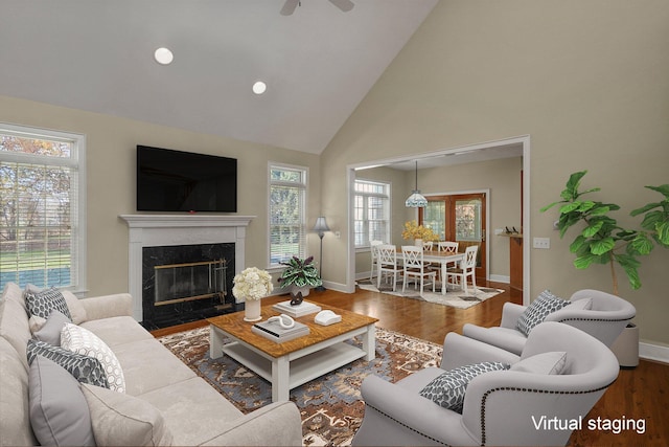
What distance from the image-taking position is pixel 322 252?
6637 mm

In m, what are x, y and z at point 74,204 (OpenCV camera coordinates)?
(-3.20, -0.23, 3.92)

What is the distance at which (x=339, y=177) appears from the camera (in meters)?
6.34

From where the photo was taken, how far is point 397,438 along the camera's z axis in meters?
1.41

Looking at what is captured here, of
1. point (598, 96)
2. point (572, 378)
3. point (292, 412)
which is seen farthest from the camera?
point (598, 96)

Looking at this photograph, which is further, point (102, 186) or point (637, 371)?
point (102, 186)

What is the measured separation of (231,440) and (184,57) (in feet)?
14.0

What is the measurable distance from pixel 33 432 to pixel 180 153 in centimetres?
422

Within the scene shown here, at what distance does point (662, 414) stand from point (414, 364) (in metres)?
1.77

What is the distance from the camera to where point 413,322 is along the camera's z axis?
4352 millimetres

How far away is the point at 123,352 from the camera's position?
2273mm

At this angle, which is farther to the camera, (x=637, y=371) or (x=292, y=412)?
(x=637, y=371)

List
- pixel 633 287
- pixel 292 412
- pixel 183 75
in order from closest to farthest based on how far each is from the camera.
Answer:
1. pixel 292 412
2. pixel 633 287
3. pixel 183 75

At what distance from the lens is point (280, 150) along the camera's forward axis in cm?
599

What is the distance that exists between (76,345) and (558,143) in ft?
15.6

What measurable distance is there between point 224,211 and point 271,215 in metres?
0.97

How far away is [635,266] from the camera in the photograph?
2.95 m

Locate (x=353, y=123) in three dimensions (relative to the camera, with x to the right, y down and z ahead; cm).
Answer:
(37, -191, 605)

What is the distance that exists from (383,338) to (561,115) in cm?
335

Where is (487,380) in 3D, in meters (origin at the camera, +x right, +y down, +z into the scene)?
(0.55, 0.56, 1.13)

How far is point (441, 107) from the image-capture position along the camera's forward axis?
189 inches

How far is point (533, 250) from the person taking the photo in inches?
155
